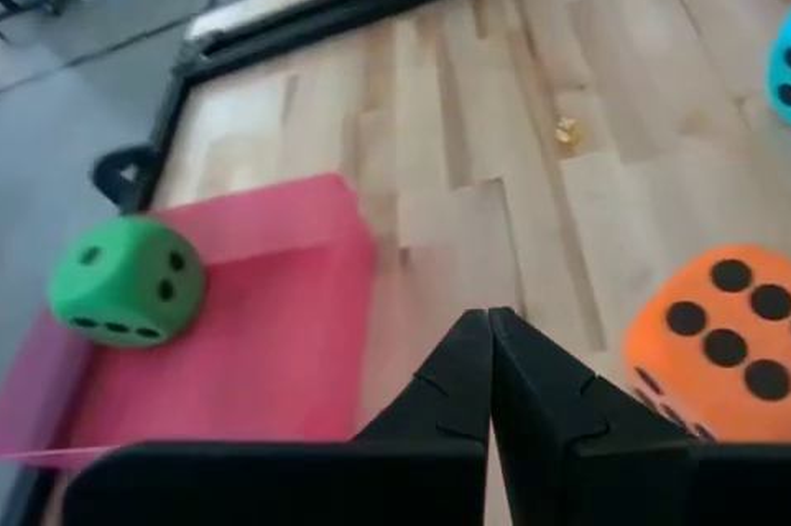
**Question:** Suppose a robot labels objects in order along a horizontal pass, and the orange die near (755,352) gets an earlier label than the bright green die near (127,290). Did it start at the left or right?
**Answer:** Right.

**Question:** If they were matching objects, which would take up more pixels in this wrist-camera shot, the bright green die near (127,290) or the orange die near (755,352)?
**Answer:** The orange die.

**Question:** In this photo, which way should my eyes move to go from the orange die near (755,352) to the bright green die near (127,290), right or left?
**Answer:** Left.

